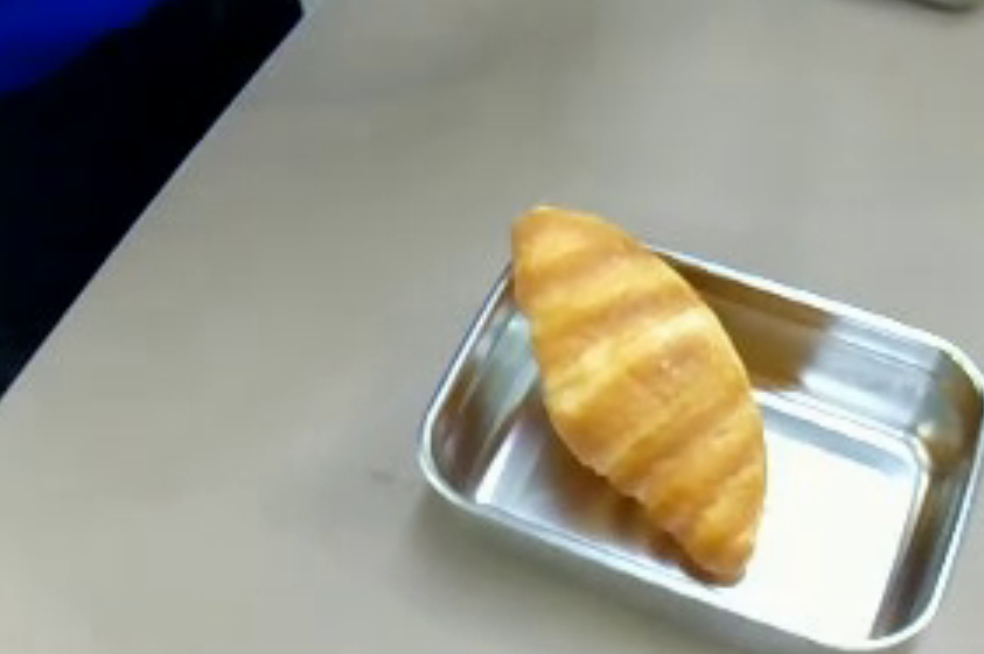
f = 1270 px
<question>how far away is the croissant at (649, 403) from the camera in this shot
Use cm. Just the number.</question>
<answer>42.4</answer>
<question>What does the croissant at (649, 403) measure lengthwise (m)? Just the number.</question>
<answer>0.123</answer>
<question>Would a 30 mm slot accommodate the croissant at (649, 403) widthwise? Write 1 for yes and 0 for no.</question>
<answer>0</answer>
